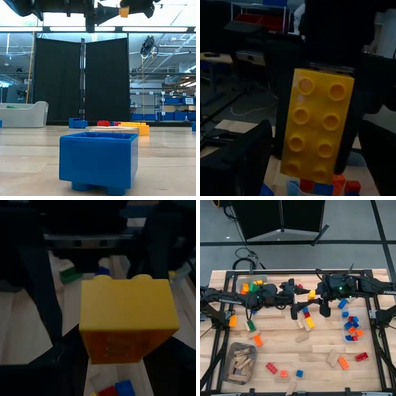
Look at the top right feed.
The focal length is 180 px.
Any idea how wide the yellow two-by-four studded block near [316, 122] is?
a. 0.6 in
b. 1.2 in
b
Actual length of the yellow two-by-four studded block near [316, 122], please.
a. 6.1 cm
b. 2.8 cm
a
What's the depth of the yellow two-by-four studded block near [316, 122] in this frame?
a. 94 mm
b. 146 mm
a
